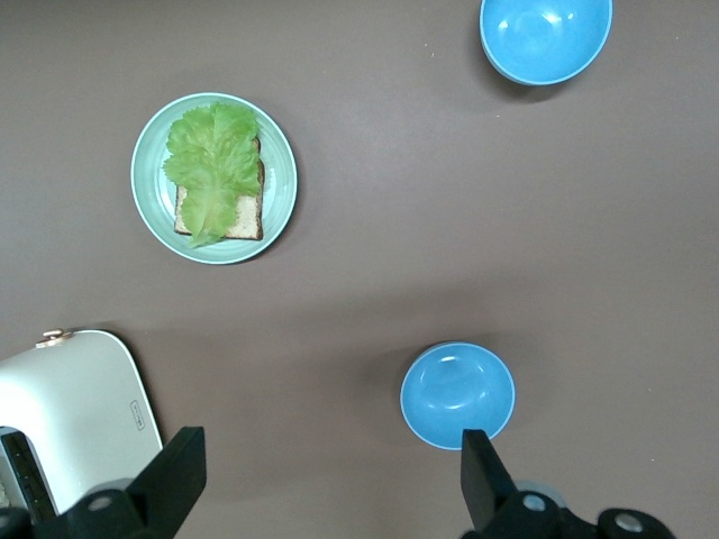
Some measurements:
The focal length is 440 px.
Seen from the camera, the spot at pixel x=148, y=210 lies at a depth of 20.6 inches.
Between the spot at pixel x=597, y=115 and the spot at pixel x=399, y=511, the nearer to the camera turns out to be the spot at pixel x=597, y=115.
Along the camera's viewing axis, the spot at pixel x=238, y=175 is 19.6 inches out.
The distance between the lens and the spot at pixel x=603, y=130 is 20.1 inches.
